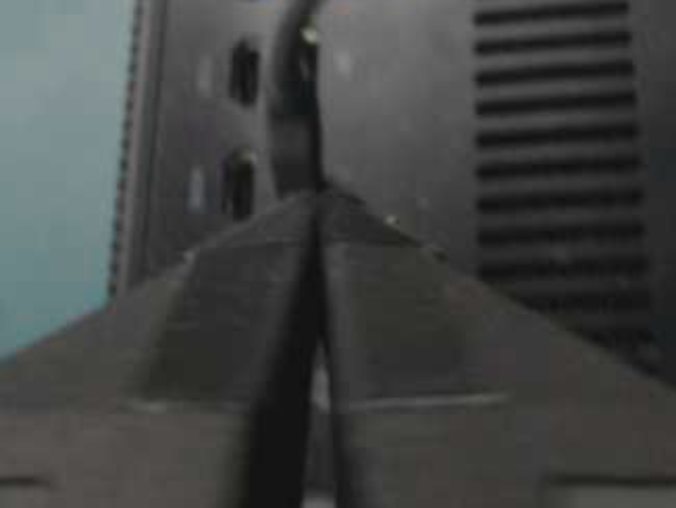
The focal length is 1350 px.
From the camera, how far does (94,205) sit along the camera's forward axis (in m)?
0.426

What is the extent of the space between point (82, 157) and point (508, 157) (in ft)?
0.741

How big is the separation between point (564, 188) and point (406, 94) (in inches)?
1.35

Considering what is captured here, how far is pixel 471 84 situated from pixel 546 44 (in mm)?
16

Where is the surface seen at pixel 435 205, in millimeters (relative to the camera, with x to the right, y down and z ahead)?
(17, -9, 239)

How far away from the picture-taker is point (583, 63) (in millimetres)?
242

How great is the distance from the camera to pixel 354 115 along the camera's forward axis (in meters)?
0.247

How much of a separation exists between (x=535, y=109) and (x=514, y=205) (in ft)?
0.063

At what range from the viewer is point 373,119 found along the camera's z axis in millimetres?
246

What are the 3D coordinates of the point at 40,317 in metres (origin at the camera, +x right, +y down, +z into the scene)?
(-0.092, 0.020, 0.421)

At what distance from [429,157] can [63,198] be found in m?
0.216

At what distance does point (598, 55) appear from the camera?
242 millimetres

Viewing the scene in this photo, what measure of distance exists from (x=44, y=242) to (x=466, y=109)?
0.721ft

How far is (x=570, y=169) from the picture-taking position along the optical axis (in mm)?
236

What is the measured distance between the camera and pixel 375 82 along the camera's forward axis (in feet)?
0.817

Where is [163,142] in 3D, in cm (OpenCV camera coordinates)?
(-3.3, -2.1, 25.4)

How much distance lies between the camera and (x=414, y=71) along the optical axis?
0.813 feet

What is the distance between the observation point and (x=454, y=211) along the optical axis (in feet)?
0.781
